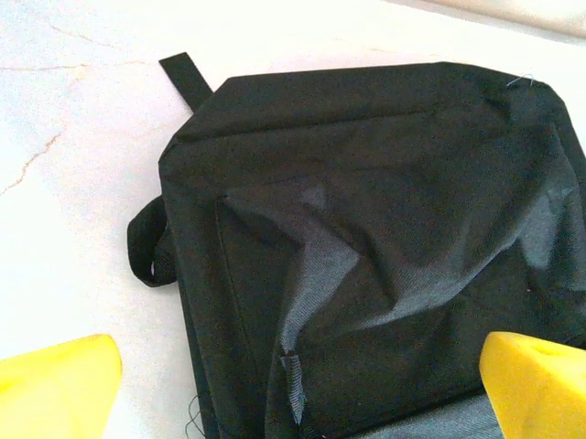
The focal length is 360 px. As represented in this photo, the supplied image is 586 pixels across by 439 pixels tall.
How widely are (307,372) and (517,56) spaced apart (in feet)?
1.367

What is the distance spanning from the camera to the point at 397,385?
0.619 feet

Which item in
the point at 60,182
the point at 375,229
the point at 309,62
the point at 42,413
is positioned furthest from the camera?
the point at 309,62

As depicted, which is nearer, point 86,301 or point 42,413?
point 42,413

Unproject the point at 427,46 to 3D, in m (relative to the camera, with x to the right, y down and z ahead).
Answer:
(0.142, -0.183, 0.378)

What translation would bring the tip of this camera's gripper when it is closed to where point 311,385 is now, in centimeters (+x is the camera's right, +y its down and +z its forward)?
(0.8, 5.0, 8.9)

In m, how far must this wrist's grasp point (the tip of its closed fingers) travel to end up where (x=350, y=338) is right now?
0.106

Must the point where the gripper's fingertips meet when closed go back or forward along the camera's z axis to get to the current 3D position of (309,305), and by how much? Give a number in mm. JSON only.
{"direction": "forward", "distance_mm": 92}

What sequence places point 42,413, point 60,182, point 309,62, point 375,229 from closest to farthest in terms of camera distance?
point 42,413 → point 375,229 → point 60,182 → point 309,62

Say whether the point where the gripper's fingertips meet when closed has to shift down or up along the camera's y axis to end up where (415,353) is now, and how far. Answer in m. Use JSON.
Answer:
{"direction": "down", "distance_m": 0.039}

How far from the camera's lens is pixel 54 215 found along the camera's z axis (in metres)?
0.254

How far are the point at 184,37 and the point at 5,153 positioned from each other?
0.572 feet

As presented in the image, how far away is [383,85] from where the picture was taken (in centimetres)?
24.5

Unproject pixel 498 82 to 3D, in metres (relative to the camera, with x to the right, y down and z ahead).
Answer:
(0.149, -0.099, 0.259)

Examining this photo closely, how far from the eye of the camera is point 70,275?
0.242 metres

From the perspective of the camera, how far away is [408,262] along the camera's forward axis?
195 mm

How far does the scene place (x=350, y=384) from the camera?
7.26 inches

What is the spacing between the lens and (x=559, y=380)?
6.7cm

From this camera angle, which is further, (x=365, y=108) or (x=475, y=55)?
(x=475, y=55)

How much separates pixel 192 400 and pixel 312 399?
9.4cm

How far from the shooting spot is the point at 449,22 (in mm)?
398

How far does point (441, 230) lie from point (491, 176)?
0.180ft

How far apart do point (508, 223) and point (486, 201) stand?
0.018m

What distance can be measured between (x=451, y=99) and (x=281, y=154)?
0.128 meters

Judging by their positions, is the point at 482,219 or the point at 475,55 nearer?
the point at 482,219

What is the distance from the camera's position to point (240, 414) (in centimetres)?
18.8

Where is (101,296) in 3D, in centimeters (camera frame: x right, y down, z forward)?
(-13.0, 5.3, 24.1)
